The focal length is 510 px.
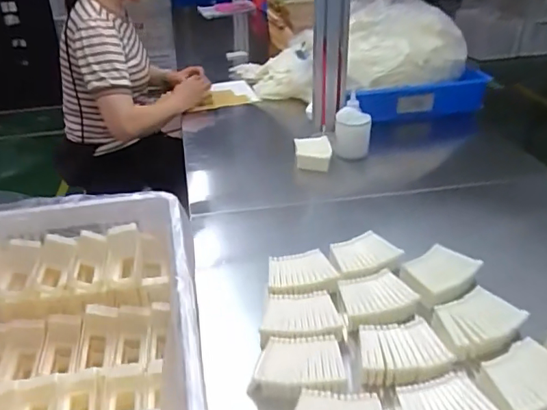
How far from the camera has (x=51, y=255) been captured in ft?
2.74

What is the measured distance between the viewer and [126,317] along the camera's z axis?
0.79m

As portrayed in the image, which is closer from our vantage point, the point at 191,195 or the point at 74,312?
the point at 74,312

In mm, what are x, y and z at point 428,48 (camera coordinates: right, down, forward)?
(391, -397, 1373)

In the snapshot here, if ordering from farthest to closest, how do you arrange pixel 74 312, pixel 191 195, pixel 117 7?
1. pixel 191 195
2. pixel 117 7
3. pixel 74 312

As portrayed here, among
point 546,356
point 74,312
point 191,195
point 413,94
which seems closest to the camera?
point 546,356

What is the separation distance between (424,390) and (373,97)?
932mm

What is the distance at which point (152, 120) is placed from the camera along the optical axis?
5.134 feet

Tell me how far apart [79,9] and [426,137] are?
109.2 cm

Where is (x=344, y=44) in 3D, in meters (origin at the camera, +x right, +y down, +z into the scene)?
(0.169, -0.388, 1.290)

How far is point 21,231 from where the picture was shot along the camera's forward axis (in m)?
0.82

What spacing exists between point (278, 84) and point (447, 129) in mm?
568

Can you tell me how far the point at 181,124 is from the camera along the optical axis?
5.492 ft

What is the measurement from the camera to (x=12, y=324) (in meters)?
0.77

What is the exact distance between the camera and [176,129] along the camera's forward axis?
1718 millimetres

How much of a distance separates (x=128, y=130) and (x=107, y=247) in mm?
760

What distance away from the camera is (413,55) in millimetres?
1399

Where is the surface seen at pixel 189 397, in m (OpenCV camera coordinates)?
(-0.084, 0.193, 0.501)

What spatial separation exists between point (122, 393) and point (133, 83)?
104.4cm

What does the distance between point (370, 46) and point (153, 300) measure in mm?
1049

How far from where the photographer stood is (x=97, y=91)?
4.744ft

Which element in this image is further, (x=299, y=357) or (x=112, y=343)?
(x=112, y=343)

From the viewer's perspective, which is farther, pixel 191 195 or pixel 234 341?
pixel 191 195
